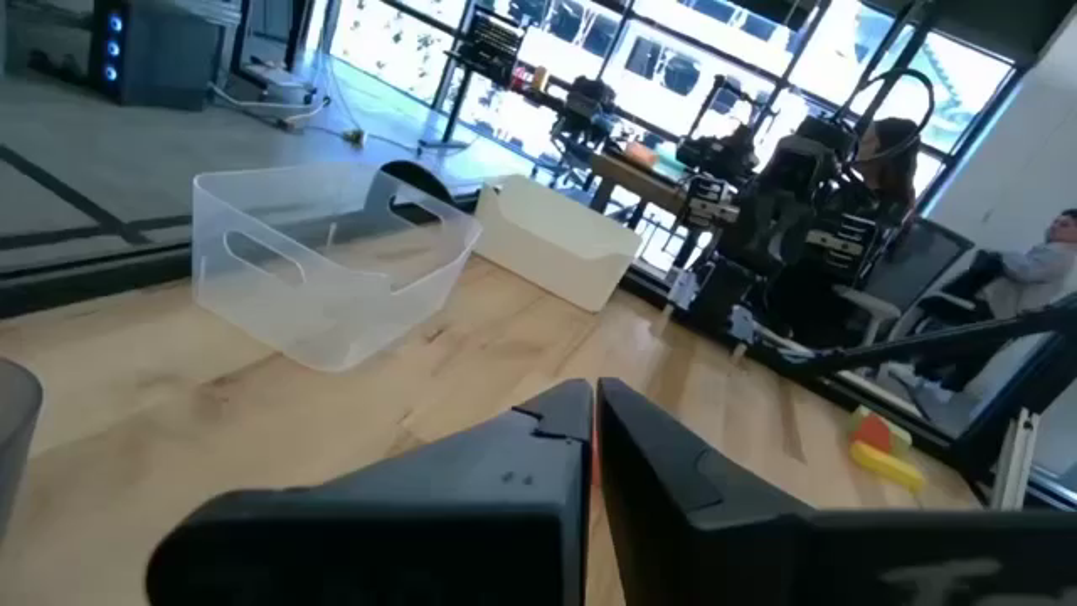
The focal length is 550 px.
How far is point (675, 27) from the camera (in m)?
4.082
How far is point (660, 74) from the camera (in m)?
4.063
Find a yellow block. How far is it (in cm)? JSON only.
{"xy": [877, 462], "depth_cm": 57.6}
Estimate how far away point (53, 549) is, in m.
0.205
